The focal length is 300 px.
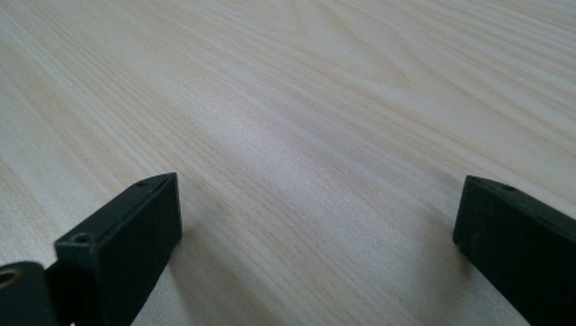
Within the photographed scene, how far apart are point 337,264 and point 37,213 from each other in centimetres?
10.5

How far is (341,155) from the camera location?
0.113 m

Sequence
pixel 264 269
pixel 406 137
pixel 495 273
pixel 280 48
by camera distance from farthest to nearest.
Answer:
pixel 280 48 → pixel 406 137 → pixel 264 269 → pixel 495 273

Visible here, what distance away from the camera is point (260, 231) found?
0.326 ft

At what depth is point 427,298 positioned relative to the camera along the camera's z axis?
3.52 inches

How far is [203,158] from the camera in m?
0.112

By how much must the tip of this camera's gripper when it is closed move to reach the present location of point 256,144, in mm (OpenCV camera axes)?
(-21, -14, 3)

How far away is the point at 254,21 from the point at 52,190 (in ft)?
0.376

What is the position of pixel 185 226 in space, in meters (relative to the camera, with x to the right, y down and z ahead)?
(-0.035, 0.022, 0.101)

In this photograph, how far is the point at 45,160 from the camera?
112mm

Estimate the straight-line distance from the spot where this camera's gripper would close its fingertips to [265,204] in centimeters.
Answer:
2.0

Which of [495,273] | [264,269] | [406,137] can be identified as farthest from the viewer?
[406,137]

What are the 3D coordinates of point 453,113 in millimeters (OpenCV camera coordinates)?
(69, -20, 122)

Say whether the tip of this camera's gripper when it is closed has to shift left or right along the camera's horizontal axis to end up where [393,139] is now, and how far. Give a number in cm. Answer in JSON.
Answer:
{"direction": "right", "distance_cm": 3.3}

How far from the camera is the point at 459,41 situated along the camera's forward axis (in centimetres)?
14.1

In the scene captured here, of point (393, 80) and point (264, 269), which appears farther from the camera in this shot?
point (393, 80)

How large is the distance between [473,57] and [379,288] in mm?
115

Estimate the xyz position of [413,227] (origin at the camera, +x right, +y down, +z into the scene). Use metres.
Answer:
(0.043, 0.022, 0.100)

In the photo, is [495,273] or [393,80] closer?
[495,273]

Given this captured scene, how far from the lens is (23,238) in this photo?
0.099m

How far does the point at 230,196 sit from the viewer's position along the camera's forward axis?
4.14 inches

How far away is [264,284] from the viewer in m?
0.092

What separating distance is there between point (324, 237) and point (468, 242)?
4.2cm

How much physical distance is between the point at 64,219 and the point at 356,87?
12.2 cm

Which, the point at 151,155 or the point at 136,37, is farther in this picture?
the point at 136,37

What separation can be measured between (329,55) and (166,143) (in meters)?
0.082

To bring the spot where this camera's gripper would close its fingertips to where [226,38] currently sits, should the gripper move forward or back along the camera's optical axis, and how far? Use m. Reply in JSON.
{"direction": "forward", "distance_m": 0.030}
